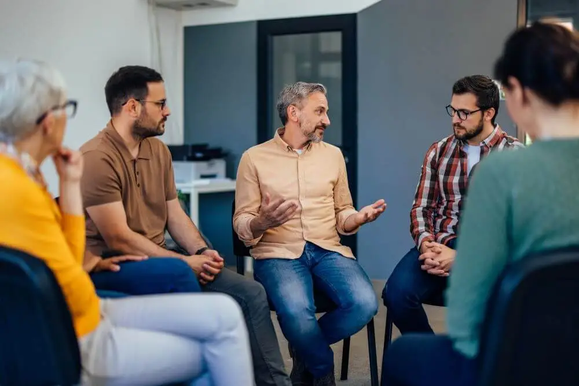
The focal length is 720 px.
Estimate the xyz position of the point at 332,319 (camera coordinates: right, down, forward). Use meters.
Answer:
(0.16, 0.48, 2.71)

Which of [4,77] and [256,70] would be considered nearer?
[4,77]

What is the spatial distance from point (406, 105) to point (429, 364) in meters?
3.84

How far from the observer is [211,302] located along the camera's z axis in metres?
1.81

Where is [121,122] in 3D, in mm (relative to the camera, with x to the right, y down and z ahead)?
(-621, -261, 2658)

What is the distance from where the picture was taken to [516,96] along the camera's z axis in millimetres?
1486

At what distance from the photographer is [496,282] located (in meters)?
1.40

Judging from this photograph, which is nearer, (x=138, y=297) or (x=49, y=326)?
(x=49, y=326)

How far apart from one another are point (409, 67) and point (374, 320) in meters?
1.93

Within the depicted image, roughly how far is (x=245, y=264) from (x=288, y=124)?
9.61ft

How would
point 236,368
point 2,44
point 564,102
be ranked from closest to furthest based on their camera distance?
point 564,102, point 236,368, point 2,44

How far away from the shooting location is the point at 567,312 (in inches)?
52.1

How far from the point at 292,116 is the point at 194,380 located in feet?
4.86

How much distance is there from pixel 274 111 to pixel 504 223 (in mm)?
4644

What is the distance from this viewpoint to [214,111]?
20.0 ft

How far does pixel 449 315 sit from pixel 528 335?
0.18 metres

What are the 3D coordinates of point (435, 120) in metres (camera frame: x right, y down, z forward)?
(1.03, -0.52, 5.09)

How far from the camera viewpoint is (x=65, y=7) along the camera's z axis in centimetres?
522

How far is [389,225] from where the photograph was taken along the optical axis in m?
5.29

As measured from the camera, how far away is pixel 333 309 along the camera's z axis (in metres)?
2.78

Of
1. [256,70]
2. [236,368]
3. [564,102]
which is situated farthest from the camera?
[256,70]

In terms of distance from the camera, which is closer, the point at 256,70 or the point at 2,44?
the point at 2,44

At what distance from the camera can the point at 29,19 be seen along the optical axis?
4980mm
